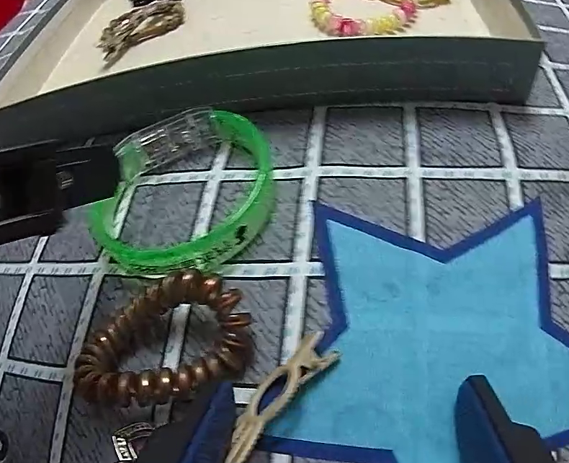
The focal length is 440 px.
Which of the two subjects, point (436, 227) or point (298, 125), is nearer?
point (436, 227)

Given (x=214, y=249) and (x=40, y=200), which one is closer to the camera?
(x=40, y=200)

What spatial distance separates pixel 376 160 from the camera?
6.72 inches

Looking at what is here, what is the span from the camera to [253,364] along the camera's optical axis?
131 millimetres

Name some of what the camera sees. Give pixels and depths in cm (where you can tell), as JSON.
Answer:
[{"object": "green bangle", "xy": [184, 207]}, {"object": "spiral hair tie", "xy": [162, 351]}, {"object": "gold hair clip", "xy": [284, 402], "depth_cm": 12.1}]

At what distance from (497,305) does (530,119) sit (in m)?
0.097

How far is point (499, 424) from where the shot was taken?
0.081 meters

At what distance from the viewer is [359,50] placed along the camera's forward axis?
0.166 meters

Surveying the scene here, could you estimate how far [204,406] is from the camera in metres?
0.098

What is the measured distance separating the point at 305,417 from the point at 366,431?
18 millimetres

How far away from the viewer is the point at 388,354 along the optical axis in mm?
126

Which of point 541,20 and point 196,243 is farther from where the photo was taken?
point 541,20

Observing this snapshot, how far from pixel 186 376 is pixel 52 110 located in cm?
15.1

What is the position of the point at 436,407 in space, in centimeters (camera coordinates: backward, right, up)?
(-11.4, 4.3, -5.0)

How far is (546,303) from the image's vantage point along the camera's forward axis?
0.125 m

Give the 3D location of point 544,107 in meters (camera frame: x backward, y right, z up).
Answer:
(-0.176, 0.119, 0.062)

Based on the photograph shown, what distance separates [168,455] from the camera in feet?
0.265

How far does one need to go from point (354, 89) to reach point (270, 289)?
0.312 ft
